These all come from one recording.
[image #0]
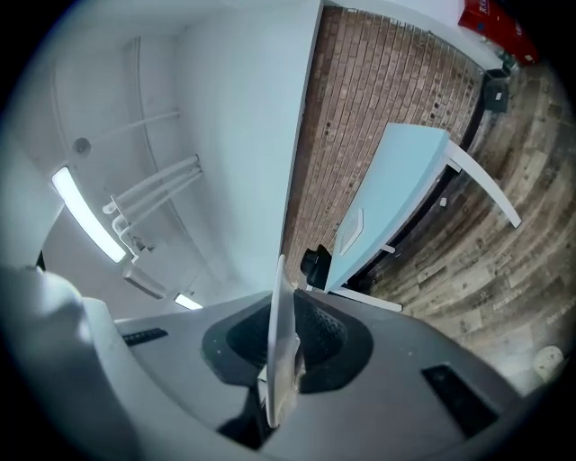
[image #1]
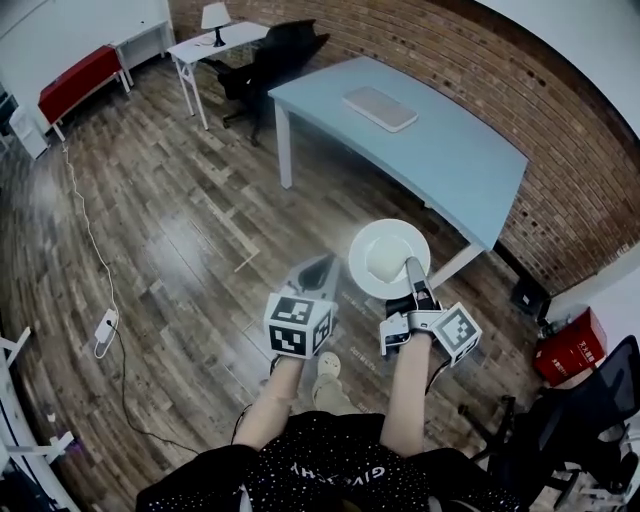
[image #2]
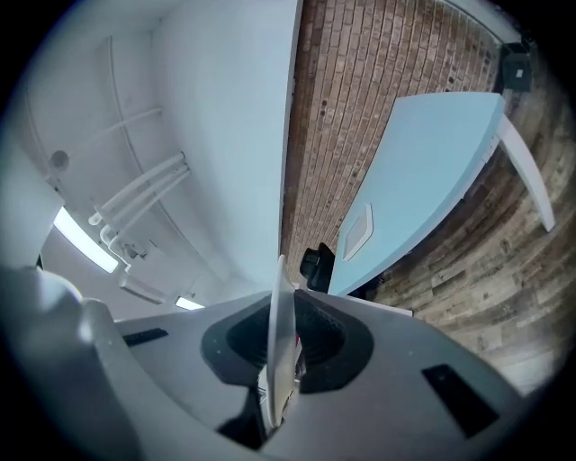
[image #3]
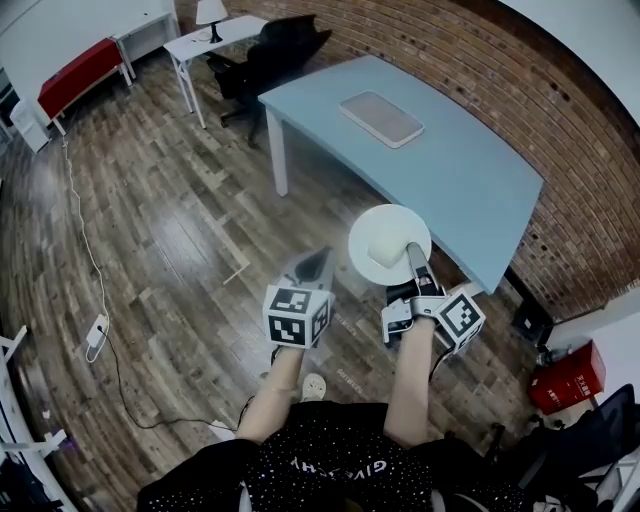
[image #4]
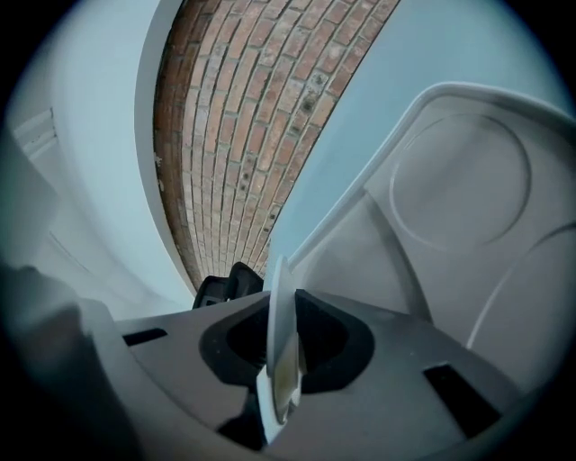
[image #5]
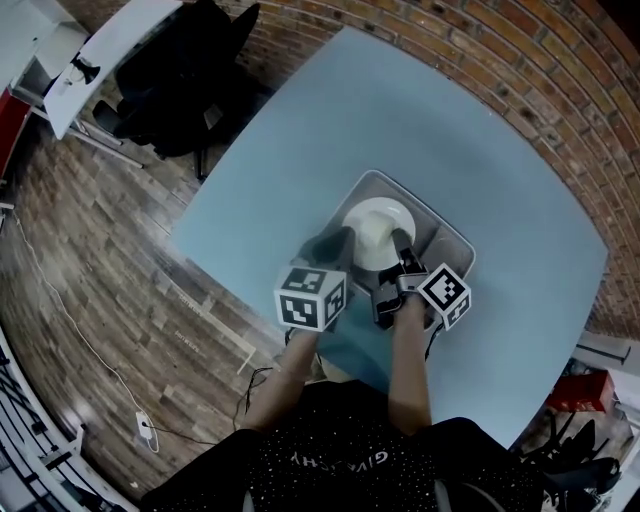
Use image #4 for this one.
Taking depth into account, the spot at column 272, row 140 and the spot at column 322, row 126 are 0.19 meters apart.
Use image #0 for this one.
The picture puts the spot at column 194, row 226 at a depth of 2.42 meters.
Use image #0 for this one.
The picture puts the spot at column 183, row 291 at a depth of 2.49 meters.
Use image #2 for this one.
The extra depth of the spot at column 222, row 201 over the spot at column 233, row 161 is 0.54 meters.
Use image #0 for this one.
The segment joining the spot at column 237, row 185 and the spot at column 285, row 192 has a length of 0.69 meters.
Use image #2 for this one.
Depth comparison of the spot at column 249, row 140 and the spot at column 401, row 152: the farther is the spot at column 249, row 140.
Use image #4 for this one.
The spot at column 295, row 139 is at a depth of 0.46 meters.
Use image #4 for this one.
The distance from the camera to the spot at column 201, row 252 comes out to 1.04 meters.
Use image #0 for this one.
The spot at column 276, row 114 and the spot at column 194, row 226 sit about 2.50 meters from each other.
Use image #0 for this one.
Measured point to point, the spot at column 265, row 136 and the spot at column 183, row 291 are 3.49 meters apart.
